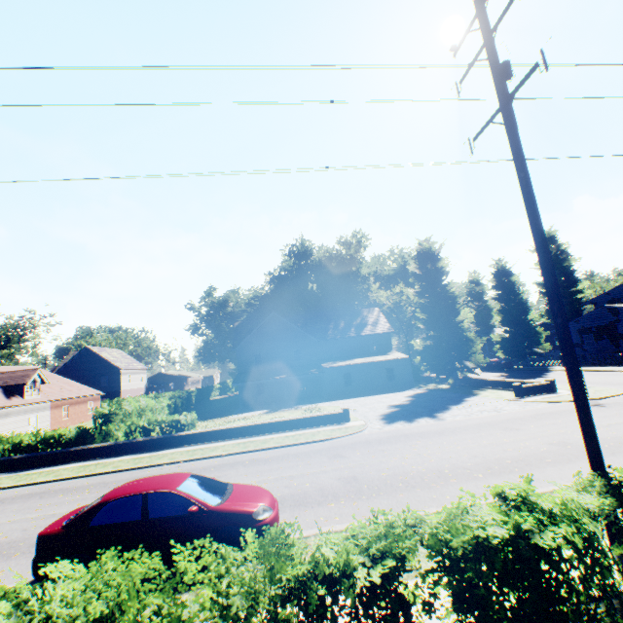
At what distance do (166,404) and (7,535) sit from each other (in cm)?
2330

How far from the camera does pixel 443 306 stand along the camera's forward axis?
3228cm

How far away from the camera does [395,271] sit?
74.2m

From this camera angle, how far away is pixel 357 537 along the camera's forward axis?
400 cm

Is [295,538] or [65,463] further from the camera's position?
[65,463]

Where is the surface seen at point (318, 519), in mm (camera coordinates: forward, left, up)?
(8016, -188, -5348)

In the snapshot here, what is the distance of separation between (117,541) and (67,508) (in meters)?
6.82

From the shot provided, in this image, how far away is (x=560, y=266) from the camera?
6125 centimetres

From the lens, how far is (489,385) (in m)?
27.7

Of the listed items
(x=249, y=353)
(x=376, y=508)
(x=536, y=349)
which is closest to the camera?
(x=376, y=508)

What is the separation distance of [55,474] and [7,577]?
10.2 metres

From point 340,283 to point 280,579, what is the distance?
164 feet

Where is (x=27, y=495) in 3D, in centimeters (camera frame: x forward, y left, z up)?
(1284, 1169, -760)

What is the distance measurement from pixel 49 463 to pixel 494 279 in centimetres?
5219

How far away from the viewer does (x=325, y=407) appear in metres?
28.0

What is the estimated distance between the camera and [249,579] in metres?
4.12

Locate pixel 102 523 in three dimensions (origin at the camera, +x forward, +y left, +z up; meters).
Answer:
(6.46, 4.33, -4.39)

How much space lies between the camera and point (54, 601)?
326cm

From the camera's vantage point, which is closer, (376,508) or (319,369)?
(376,508)

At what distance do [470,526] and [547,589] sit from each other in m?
1.11

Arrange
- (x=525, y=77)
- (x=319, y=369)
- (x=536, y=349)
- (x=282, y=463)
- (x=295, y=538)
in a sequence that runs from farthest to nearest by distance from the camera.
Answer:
1. (x=536, y=349)
2. (x=319, y=369)
3. (x=282, y=463)
4. (x=525, y=77)
5. (x=295, y=538)

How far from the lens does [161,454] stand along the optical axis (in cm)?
1698

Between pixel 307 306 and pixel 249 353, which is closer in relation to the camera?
pixel 249 353
